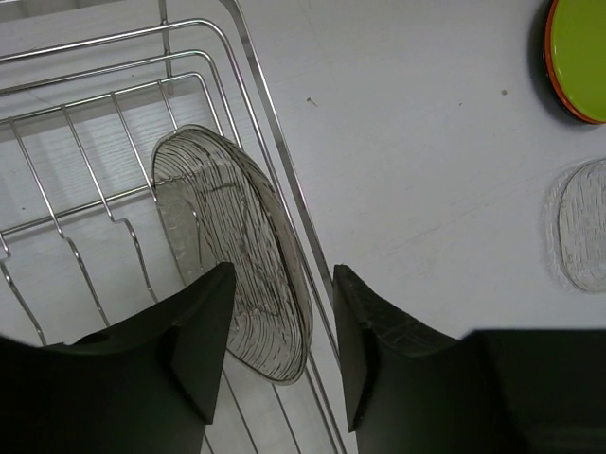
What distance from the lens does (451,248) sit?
35.7 centimetres

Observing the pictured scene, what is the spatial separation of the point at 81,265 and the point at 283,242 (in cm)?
18.1

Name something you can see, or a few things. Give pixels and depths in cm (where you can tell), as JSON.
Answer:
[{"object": "lime green plate", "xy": [582, 52], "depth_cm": 38.0}, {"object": "smoky grey glassy plate", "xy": [237, 236]}]

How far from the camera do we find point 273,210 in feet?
0.49

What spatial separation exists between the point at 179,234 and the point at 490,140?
30.5 cm

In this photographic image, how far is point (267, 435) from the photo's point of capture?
311mm

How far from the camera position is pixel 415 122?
33.5 centimetres

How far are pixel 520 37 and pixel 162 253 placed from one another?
15.51 inches

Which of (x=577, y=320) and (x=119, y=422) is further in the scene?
(x=577, y=320)

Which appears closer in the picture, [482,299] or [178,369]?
[178,369]

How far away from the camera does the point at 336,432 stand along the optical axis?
1.081 feet

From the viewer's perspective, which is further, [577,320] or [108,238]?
[577,320]

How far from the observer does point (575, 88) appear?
1.228ft

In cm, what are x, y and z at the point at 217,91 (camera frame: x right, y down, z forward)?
(-5.9, -10.5, 27.9)

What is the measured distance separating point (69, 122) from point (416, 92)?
27.9 cm

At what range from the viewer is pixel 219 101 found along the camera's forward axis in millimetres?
280

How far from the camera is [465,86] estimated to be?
349 mm

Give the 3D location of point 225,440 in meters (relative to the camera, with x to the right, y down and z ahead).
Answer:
(-0.057, 0.170, 0.300)
